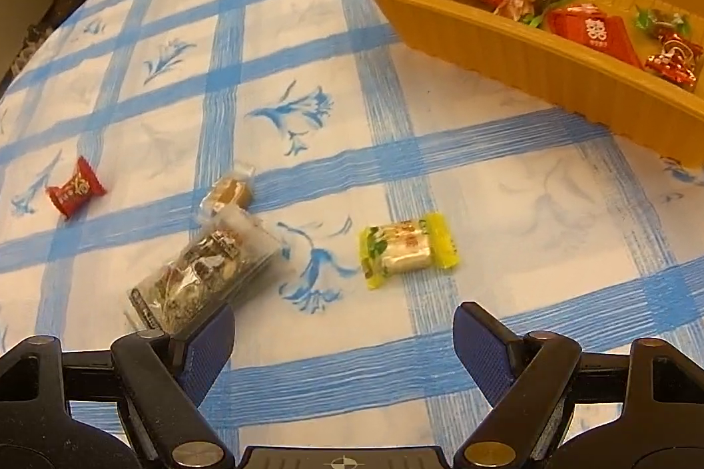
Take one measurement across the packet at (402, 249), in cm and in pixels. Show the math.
Actual size ≈ 4.5 cm
Edges: (361, 261), (451, 236)
Size in pixels = √((451 − 361)² + (261 − 236)²) = 93 px
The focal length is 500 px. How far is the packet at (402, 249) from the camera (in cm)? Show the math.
Distance = focal length × actual size ÷ size in pixels = 500 × 4.5 ÷ 93 = 24.2 cm
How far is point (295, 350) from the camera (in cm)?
22.4
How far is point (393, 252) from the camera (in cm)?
23.1
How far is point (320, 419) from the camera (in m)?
0.201
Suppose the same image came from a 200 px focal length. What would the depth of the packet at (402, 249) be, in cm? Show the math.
Distance = focal length × actual size ÷ size in pixels = 200 × 4.5 ÷ 93 = 9.7 cm
